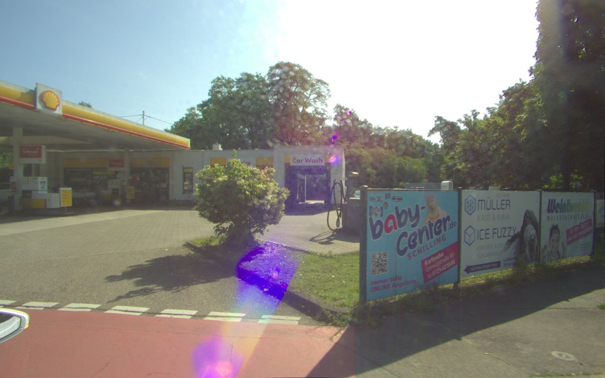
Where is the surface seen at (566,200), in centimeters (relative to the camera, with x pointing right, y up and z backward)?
(558, -11, -655)

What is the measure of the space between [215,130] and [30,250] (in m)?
50.2

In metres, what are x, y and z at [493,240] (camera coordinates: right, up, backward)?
(3.30, -0.77, -5.35)

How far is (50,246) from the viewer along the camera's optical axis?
936cm

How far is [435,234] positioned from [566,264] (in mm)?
4216

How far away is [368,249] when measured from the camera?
24.6 feet

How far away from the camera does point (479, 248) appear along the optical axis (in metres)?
5.16

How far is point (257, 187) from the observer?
7258 mm

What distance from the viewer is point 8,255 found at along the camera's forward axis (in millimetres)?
8135

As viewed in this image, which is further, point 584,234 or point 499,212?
point 584,234

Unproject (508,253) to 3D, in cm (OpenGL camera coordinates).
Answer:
(367, -101, -552)

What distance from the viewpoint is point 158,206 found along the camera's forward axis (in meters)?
24.5

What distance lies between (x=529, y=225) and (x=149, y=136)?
21.7 m

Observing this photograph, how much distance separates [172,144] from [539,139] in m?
23.2

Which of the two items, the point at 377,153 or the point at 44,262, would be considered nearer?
the point at 44,262

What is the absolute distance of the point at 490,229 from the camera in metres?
5.29

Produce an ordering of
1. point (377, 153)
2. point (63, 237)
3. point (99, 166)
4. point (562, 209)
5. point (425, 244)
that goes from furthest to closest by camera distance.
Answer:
point (377, 153) → point (99, 166) → point (63, 237) → point (562, 209) → point (425, 244)

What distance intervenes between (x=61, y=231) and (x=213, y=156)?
15238 mm

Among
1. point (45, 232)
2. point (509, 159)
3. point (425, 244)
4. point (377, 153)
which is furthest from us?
point (377, 153)

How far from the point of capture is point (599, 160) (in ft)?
36.5

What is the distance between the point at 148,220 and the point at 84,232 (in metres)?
3.82

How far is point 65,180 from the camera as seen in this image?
1128 inches
